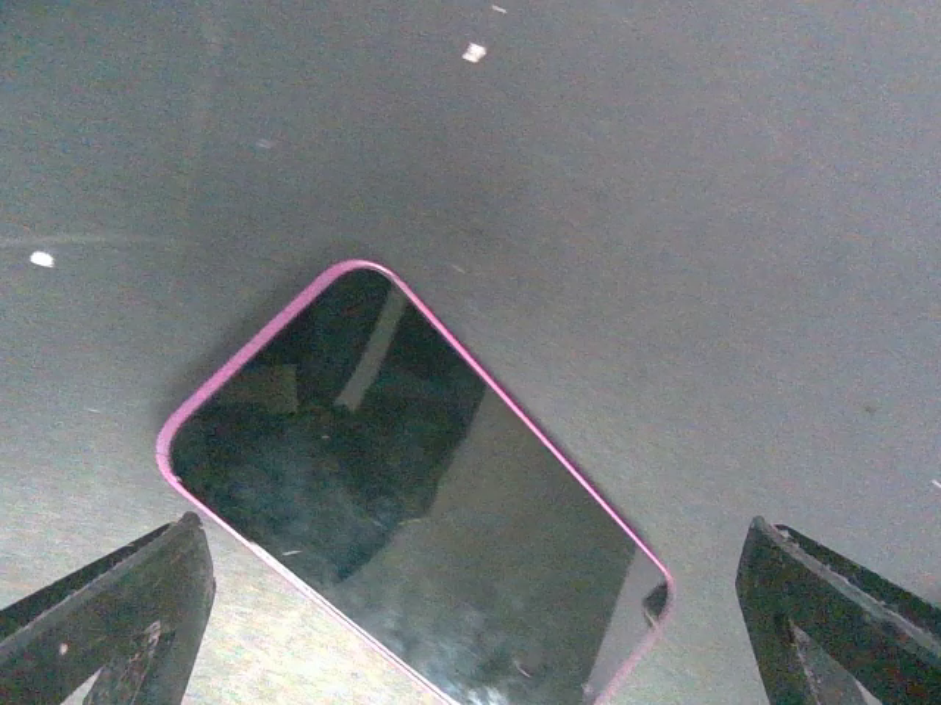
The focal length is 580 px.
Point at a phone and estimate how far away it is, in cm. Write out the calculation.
Pixel: (413, 498)
Opposite edges: (329, 615), (532, 419)
Span in the image = √((532 - 329)² + (615 - 419)²) = 282 px
True span ≈ 7.4 cm
Depth = focal length · true span / span in the image = 580 · 7.4 / 282 = 15.2 cm
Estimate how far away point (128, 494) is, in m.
0.133
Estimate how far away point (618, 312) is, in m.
0.175
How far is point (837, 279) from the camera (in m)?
0.208
